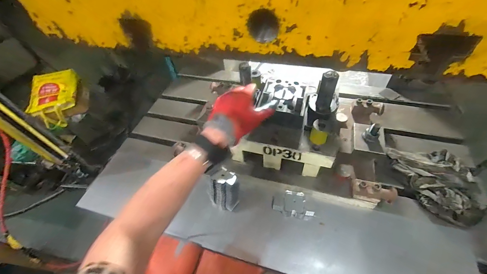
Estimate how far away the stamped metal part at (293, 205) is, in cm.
56.8
